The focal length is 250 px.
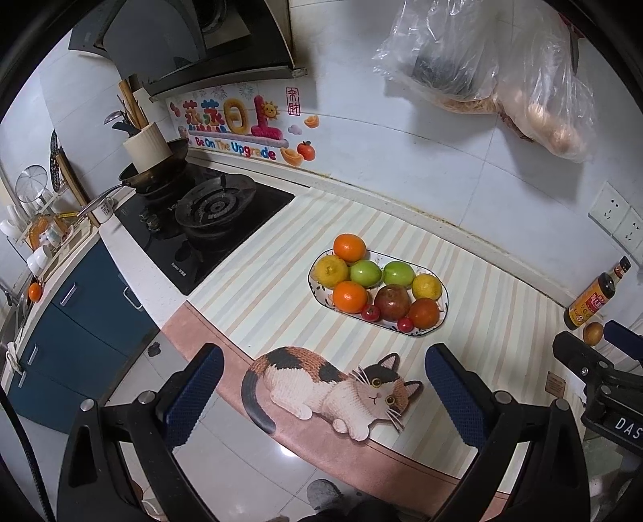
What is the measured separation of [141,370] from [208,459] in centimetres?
68.2

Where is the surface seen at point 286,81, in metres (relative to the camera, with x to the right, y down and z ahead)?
(-0.093, -0.479, 0.475)

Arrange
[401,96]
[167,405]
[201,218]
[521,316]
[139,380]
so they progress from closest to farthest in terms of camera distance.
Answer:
[167,405] → [401,96] → [521,316] → [201,218] → [139,380]

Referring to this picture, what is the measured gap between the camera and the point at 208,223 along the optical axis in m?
0.603

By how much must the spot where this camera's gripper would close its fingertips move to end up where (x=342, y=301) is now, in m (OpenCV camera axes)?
(0.032, 0.014, 0.286)

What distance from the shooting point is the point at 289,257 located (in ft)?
1.790

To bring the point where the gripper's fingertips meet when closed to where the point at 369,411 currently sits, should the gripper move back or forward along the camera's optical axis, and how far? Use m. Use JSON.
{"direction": "forward", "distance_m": 0.218}

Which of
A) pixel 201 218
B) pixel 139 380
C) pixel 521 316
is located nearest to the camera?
pixel 521 316

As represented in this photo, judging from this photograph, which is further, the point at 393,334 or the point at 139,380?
the point at 139,380

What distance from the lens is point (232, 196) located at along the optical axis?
0.659 meters

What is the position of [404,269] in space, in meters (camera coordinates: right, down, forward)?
(0.151, -0.007, 0.445)

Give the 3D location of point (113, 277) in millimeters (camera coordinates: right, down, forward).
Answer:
(-980, 20, 845)

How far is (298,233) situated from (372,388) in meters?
0.386

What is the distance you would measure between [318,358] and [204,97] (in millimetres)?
917

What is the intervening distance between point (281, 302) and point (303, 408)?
208 mm

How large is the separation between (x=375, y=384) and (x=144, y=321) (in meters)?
1.346

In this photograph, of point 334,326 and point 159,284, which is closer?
point 334,326

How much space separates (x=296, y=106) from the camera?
0.525 m

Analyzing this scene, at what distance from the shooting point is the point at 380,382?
37.7 centimetres

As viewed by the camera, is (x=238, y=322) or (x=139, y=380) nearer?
(x=238, y=322)

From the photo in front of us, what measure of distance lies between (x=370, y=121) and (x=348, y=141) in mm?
84

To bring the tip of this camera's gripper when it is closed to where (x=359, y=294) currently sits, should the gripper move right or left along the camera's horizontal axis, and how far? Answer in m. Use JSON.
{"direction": "right", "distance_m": 0.062}

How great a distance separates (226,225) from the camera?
2.009ft

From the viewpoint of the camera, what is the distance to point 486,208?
1.462ft

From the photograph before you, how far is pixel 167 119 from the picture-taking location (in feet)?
2.725

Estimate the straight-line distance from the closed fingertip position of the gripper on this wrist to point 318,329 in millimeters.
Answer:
319

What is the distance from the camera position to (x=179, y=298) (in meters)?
0.489
